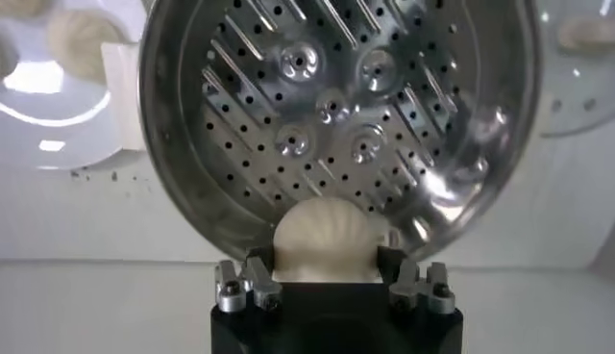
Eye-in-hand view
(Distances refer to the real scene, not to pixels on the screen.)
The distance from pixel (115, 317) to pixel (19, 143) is 26.0cm.
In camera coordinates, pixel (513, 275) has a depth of 55.7cm.
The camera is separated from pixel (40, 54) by 36.9cm.
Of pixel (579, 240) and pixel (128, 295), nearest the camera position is pixel (128, 295).
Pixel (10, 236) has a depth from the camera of 46.8cm.
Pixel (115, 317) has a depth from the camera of 39.7cm.
